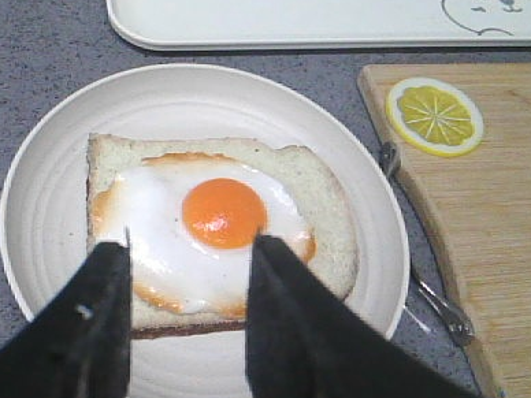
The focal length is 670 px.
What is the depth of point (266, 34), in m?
0.451
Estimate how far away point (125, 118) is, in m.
0.377
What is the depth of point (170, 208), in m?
0.324
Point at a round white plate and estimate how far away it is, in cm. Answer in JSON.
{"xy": [188, 380], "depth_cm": 29.8}
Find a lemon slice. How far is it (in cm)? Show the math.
Location: (437, 118)
Endpoints: (388, 93), (480, 139)
Span in pixels = sqrt((480 - 388)**2 + (139 - 93)**2) = 103 px
Real span ~ 5.8 cm
Depth = focal length * real span / span in pixels = 670 * 5.8 / 103 = 37.7 cm
